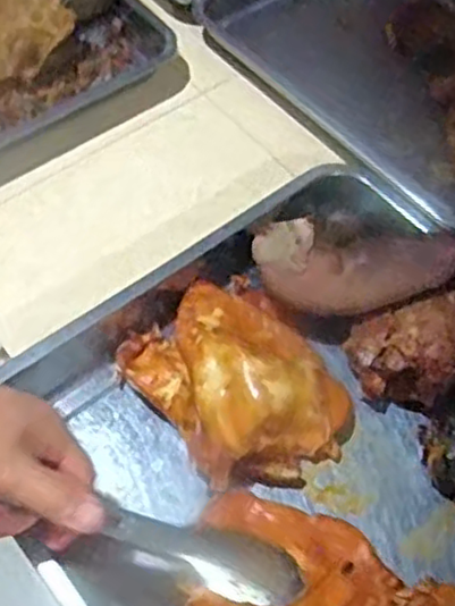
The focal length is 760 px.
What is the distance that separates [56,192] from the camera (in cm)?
67.2

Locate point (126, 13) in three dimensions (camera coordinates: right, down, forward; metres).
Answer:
(-0.103, -0.294, 0.766)

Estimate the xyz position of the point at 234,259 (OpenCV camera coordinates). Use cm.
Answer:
(0.5, -3.5, 61.4)

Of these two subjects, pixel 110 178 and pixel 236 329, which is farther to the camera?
pixel 110 178

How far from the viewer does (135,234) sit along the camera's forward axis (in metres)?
0.659

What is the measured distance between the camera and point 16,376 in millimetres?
531

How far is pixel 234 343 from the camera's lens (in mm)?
548

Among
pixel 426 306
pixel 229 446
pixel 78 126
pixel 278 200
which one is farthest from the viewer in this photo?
pixel 78 126

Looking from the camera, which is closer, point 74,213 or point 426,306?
point 426,306

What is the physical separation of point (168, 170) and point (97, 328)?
0.196 metres

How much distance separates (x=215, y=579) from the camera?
428 millimetres

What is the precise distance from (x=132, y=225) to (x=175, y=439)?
7.96 inches

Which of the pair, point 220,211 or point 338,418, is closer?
point 338,418

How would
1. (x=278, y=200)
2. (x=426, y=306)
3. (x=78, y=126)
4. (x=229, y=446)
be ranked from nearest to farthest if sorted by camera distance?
(x=229, y=446) < (x=426, y=306) < (x=278, y=200) < (x=78, y=126)

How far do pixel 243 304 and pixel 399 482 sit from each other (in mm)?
174

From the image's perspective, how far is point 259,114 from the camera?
2.424 feet

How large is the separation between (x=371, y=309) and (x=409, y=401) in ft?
0.235

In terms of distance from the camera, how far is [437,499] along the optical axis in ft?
1.761

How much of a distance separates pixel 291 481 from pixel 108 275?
0.763 feet

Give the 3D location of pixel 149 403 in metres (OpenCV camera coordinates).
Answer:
(-0.057, 0.073, 0.552)

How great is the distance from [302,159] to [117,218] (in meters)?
0.181

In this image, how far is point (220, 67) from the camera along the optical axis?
77.3 cm

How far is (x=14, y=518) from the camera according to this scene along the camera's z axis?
0.426 meters
